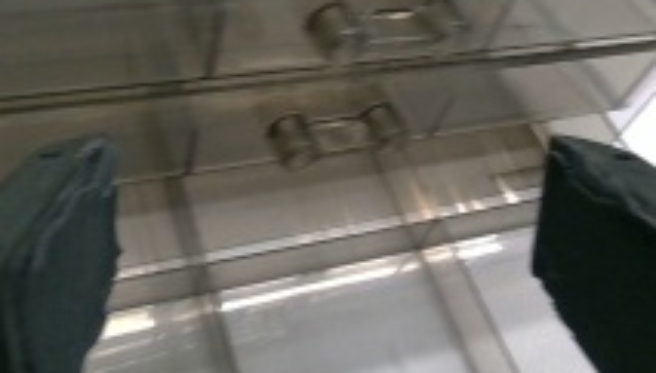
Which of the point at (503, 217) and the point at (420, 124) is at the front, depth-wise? the point at (420, 124)
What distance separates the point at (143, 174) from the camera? 157 millimeters
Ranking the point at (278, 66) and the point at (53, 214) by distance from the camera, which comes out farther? the point at (278, 66)
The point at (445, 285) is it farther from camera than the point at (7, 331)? yes
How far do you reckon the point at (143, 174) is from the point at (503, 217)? 130 millimeters
